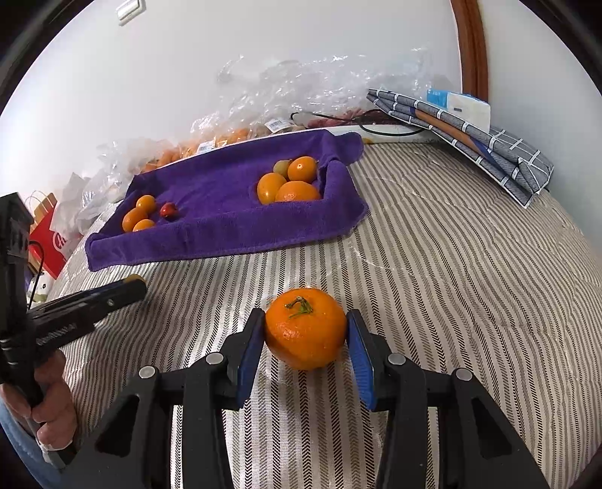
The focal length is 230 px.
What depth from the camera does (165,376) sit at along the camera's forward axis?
0.213 ft

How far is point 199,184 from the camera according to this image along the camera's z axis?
1.069 ft

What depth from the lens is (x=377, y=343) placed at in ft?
0.28

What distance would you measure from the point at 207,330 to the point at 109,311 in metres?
0.09

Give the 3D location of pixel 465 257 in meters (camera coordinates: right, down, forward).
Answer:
(0.128, 0.002, 0.154)

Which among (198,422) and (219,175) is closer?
(198,422)

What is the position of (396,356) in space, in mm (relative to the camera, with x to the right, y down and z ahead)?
(33, 37, 75)

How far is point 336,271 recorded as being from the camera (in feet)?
0.56

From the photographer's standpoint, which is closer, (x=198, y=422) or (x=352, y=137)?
(x=198, y=422)

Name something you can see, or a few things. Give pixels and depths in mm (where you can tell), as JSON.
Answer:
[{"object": "dark cable", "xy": [389, 134]}, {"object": "mandarin", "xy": [306, 327], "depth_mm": 100}, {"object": "red paper bag", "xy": [49, 233]}, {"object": "folded checked cloth", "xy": [470, 139], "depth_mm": 209}]

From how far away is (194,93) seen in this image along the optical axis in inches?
15.75

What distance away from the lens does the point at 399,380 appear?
0.06 meters

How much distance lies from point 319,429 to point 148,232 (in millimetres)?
224

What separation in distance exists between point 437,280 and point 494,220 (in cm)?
11.5

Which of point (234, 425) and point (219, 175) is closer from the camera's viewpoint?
point (234, 425)

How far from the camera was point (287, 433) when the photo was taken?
96 millimetres

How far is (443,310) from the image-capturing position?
131mm

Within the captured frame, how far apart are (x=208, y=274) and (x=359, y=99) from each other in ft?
1.23
